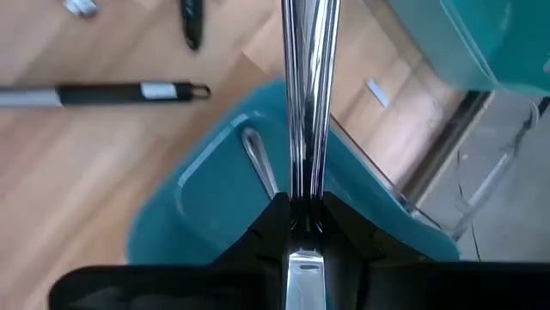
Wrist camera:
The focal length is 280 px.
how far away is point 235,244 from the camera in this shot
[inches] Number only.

2.6

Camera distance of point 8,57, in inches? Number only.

9.1

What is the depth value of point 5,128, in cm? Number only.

23.7

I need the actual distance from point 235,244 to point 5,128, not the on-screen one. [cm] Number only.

28.7

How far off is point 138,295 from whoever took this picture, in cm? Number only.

3.6

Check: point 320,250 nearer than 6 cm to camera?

no

